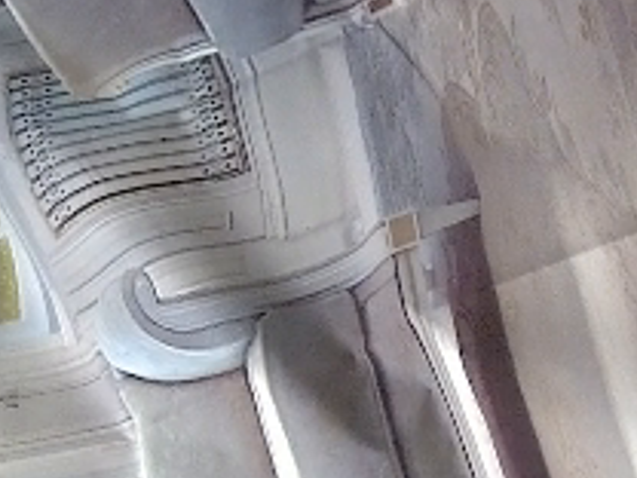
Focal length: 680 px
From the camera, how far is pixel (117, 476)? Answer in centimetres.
66 centimeters

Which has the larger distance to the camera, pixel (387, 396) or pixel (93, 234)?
pixel (93, 234)

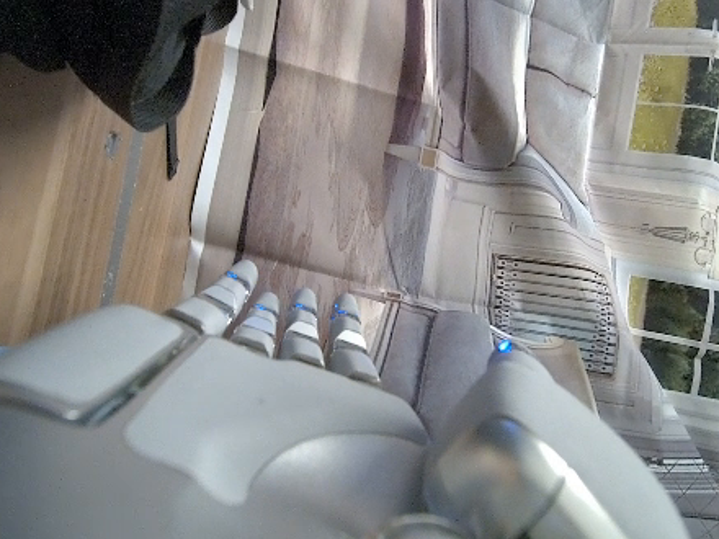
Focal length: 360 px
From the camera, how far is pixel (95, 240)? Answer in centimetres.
23 centimeters

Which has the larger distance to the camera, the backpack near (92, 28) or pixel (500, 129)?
pixel (500, 129)

